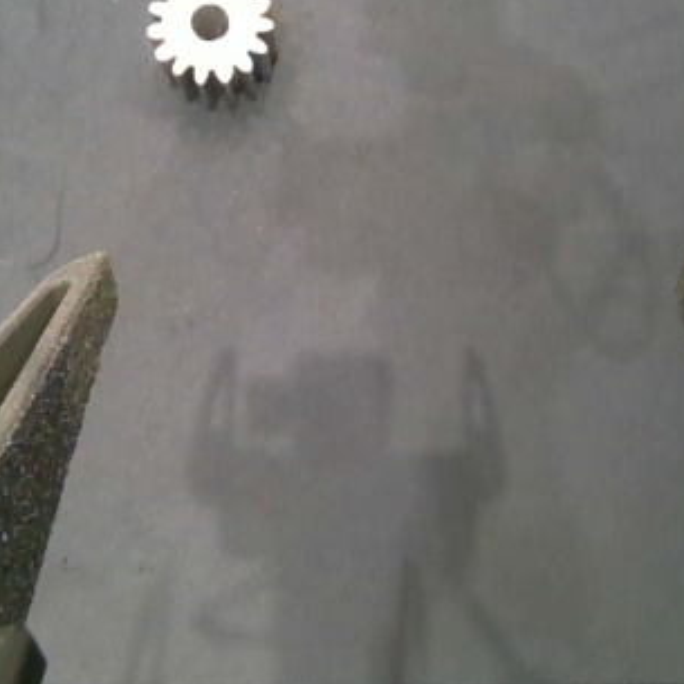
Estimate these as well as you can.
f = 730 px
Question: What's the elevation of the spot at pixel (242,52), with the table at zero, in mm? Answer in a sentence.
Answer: It's 30 mm up.

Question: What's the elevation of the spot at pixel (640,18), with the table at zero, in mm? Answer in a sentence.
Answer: It's 0 mm up.

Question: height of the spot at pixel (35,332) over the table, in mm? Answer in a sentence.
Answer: It's 208 mm up.

